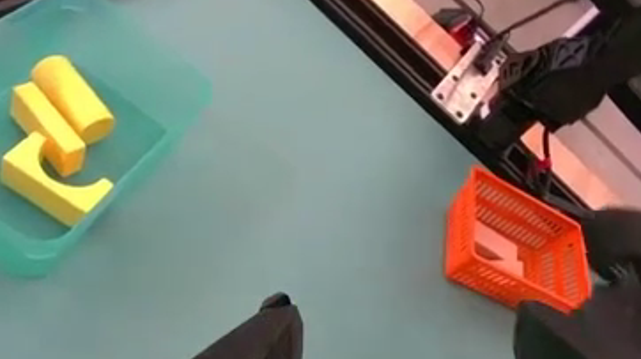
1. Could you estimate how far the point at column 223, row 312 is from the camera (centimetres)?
Around 41.5 cm.
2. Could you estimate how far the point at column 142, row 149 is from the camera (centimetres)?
Around 46.1 cm.
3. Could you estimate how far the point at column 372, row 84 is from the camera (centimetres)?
Around 64.9 cm.
